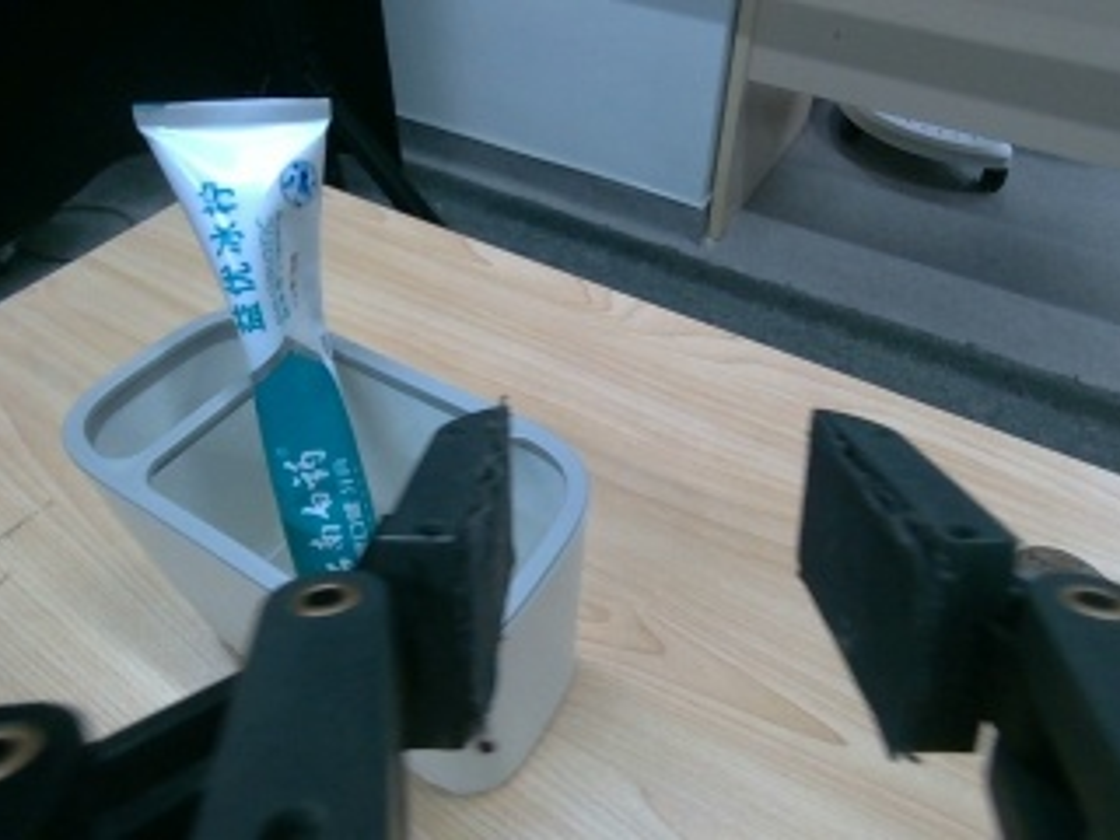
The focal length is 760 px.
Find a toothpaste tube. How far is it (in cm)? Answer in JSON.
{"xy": [236, 148], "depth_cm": 19.2}
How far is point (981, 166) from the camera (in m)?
1.697
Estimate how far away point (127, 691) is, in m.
0.278
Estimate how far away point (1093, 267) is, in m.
1.496
